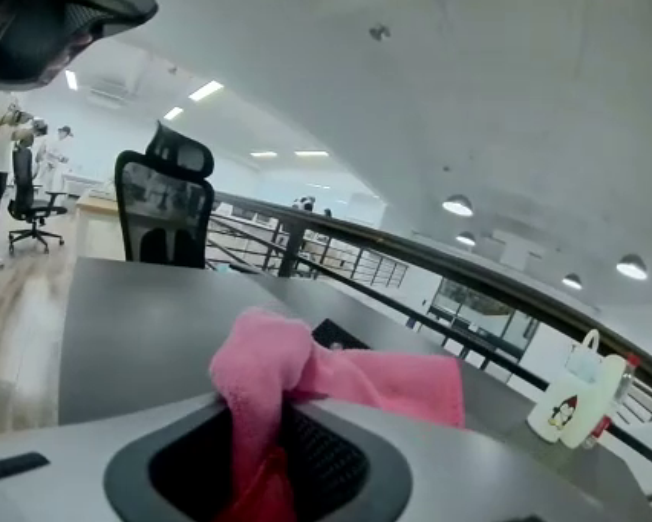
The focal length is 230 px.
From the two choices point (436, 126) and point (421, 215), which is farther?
point (421, 215)

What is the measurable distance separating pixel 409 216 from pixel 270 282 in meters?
6.334

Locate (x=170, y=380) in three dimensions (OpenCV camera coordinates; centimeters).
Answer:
(-14.1, 11.5, 16.6)

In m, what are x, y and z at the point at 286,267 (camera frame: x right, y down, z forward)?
(-0.198, 0.031, 1.175)

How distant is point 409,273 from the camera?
24.339 ft

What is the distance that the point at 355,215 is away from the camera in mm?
5950

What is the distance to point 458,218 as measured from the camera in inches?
232.97

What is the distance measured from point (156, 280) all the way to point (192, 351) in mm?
205

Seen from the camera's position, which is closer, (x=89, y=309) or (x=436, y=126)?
(x=89, y=309)

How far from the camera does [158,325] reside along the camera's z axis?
0.761ft

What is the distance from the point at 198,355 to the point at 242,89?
9.261 ft

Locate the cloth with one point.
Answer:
(299, 372)

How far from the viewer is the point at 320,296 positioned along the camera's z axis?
2.338 ft

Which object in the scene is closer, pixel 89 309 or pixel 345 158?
pixel 89 309

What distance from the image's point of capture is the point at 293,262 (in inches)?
46.34

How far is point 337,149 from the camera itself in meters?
3.435

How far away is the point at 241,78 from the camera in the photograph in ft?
6.593

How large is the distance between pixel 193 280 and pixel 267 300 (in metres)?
0.165
